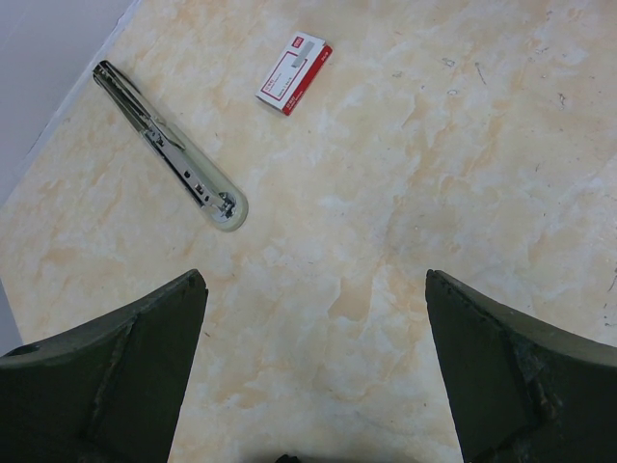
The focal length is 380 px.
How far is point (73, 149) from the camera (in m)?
0.471
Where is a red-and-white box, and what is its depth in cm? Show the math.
Location: (307, 52)
Endpoints: (271, 105), (316, 38)
Size in the image = √((316 − 271)² + (105 − 38)²) = 81 px
Actual size ≈ 6.8 cm
Depth = focal length × actual size ÷ size in the image = 380 × 6.8 ÷ 81 = 31.9 cm
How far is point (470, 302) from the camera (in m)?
0.106
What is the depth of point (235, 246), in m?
0.328
